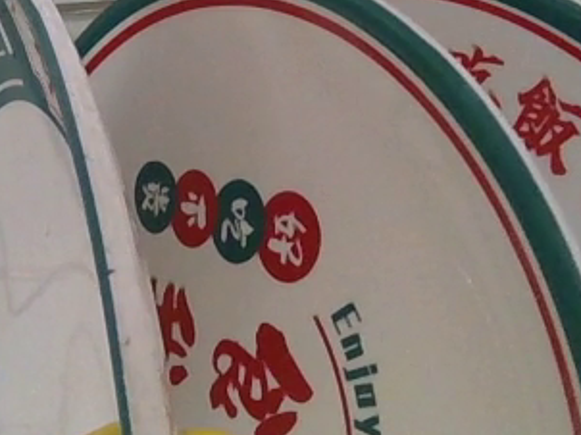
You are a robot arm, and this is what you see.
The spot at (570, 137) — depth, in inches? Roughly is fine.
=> 5 in
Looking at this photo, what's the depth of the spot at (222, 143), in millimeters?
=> 150 mm
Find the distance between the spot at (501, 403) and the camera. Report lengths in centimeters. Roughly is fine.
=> 10 cm
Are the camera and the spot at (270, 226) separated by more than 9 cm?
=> Yes
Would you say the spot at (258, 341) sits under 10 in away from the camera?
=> Yes
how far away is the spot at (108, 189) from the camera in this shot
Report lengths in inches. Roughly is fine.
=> 3 in
